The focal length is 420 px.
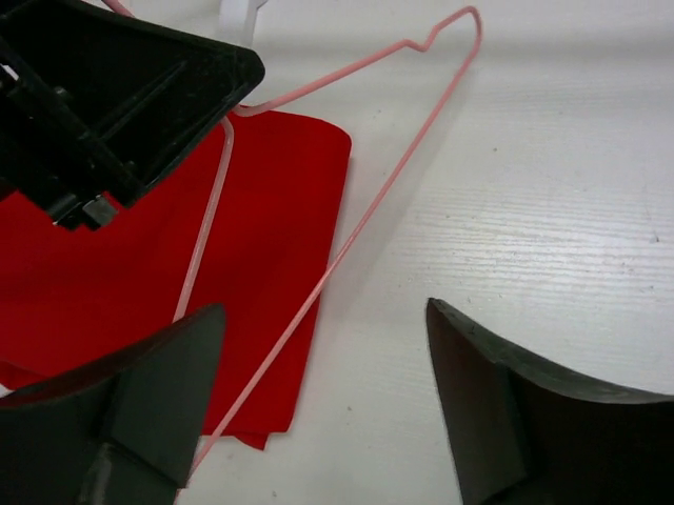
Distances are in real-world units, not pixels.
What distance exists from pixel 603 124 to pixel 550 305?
142 millimetres

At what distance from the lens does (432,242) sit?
312 millimetres

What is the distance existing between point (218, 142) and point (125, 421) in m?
0.28

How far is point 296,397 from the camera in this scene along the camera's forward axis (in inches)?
11.58

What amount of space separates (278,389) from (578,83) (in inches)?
12.66

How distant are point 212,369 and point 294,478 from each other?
0.20m

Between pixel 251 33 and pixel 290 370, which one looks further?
pixel 251 33

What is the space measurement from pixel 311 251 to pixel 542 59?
0.788 feet

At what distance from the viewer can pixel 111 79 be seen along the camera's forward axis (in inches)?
5.73

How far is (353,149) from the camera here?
351 mm

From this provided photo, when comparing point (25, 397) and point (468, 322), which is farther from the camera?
point (468, 322)

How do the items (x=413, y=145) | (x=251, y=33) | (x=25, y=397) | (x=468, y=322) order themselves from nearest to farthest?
(x=25, y=397) → (x=468, y=322) → (x=413, y=145) → (x=251, y=33)

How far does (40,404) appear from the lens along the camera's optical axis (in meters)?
0.06

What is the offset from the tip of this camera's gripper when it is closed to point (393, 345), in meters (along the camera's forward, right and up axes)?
(0.149, 0.044, -0.045)

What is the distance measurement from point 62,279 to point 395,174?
29.1 cm

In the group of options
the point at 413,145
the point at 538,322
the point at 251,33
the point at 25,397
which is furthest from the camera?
the point at 251,33

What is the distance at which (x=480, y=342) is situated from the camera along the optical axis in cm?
10.1

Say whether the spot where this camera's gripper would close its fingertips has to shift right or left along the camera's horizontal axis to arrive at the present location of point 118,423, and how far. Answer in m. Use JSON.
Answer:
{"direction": "left", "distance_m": 0.037}

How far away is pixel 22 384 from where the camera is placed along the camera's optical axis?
346 mm

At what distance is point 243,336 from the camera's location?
1.005 ft

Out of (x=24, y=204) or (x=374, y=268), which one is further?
(x=24, y=204)

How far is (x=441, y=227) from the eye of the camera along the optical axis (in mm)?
313

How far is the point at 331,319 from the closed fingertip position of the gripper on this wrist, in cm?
16.9

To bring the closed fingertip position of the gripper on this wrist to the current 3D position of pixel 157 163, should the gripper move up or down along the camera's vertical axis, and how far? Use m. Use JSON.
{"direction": "up", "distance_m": 0.054}

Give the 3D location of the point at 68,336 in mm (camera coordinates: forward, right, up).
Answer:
(331, -217, -65)

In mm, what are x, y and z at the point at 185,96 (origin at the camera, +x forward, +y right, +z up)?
(163, -60, 63)

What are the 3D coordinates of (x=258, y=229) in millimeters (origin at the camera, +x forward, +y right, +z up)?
(316, -61, 19)
